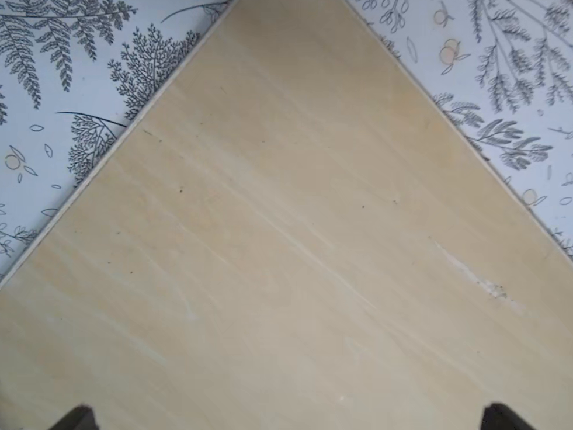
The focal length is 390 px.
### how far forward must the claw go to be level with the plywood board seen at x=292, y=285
roughly 13.2 centimeters

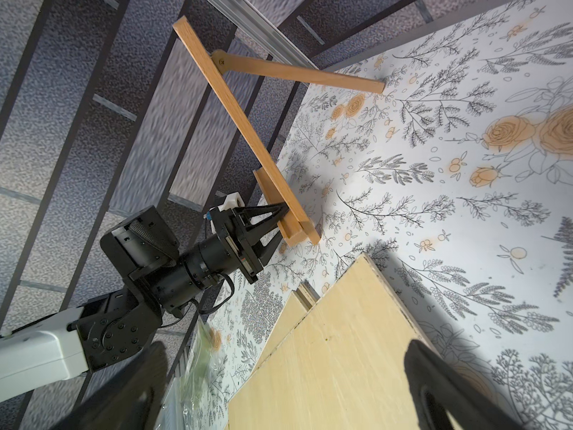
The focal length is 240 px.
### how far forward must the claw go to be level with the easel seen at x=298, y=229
roughly 23.1 centimeters

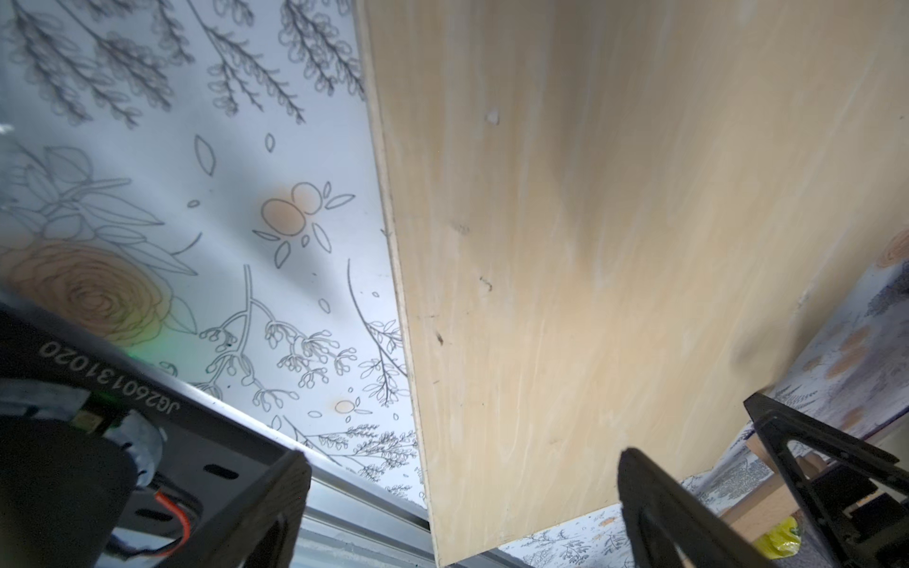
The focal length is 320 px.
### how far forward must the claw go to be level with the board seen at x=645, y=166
roughly 6.7 centimeters

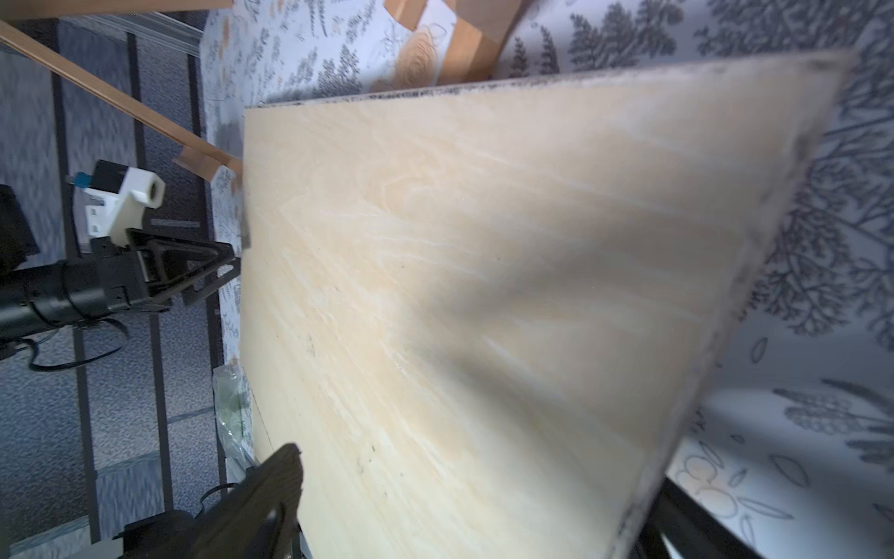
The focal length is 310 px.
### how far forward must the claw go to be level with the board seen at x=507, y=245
roughly 2.4 centimeters

